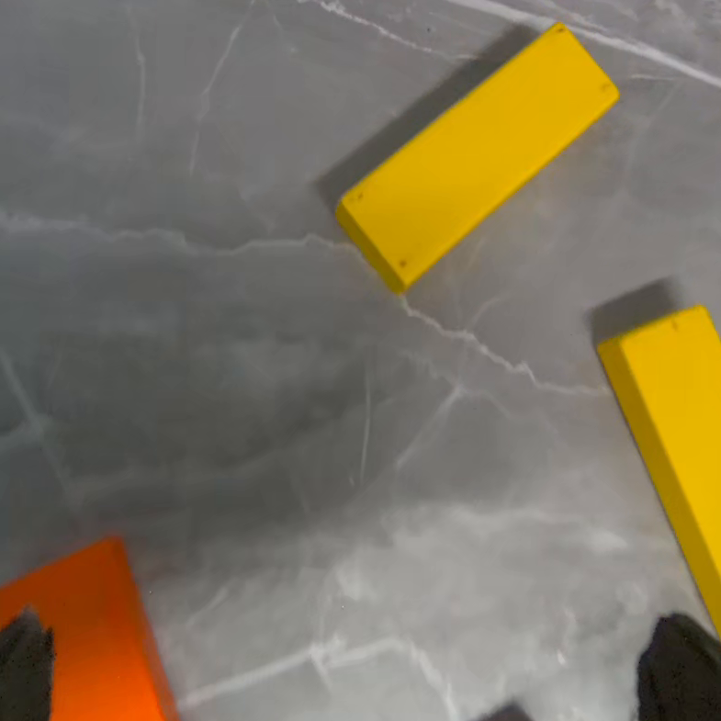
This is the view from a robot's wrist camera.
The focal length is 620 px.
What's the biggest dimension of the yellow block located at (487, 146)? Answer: Approximately 3.7 inches.
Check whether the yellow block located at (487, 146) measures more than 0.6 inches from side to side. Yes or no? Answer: Yes.
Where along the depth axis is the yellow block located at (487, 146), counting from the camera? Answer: Approximately 7.1 inches.
